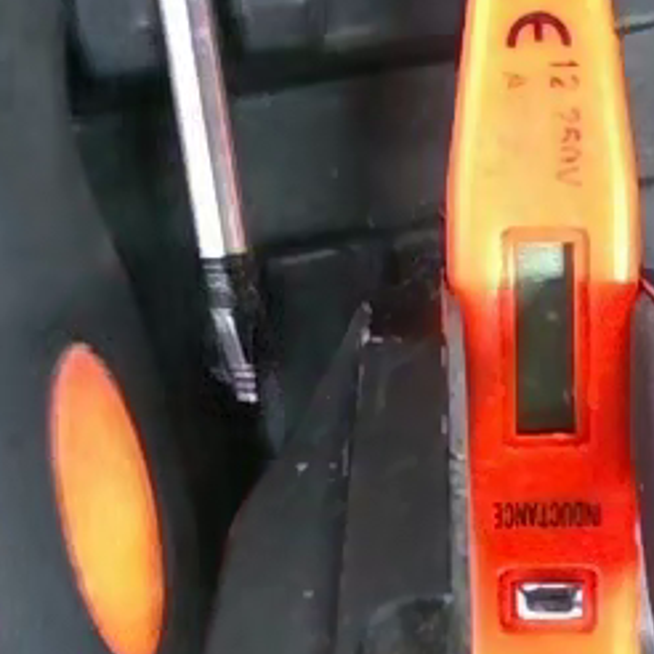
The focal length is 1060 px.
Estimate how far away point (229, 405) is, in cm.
10.8
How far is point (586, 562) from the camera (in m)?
0.09
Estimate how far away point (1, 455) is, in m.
0.10
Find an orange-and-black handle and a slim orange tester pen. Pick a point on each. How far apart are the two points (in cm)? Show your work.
Orange-and-black handle: pixel (27, 487), depth: about 9.6 cm
Slim orange tester pen: pixel (530, 219), depth: about 9.0 cm
Gap across the image: about 5.2 cm
Depth gap = 9.6 - 9.0 = 0.6 cm
Straight-line distance = sqrt(gap across the image^2 + depth gap^2) = sqrt(5.2^2 + 0.6^2) = 5.2 cm
